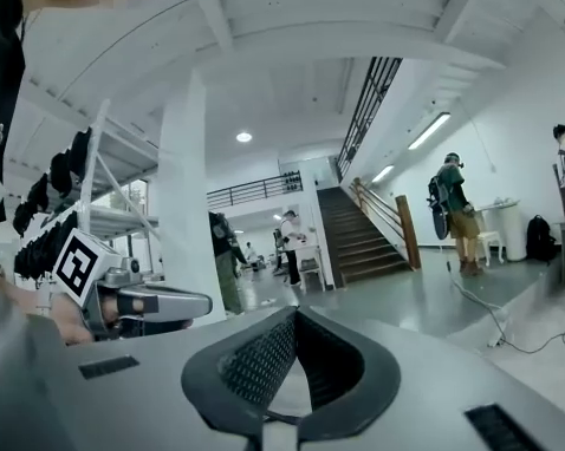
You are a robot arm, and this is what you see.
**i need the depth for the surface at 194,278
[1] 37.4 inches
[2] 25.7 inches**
1

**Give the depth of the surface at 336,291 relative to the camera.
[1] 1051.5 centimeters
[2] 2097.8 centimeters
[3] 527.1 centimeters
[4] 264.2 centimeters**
4

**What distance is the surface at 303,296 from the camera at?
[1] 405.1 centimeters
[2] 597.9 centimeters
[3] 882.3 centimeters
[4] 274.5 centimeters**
4

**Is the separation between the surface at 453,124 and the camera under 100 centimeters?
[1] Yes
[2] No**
2

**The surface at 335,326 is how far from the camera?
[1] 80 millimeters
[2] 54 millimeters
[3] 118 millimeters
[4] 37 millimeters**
1

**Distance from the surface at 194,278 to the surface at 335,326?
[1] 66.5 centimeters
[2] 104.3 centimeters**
2

